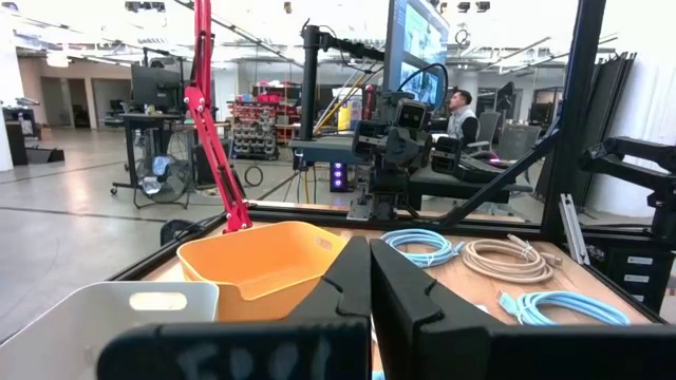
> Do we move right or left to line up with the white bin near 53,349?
left
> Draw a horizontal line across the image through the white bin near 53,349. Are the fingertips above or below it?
above
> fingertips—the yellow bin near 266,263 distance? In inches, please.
18 inches
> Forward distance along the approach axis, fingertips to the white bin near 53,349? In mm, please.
132 millimetres
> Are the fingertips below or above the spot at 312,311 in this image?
above
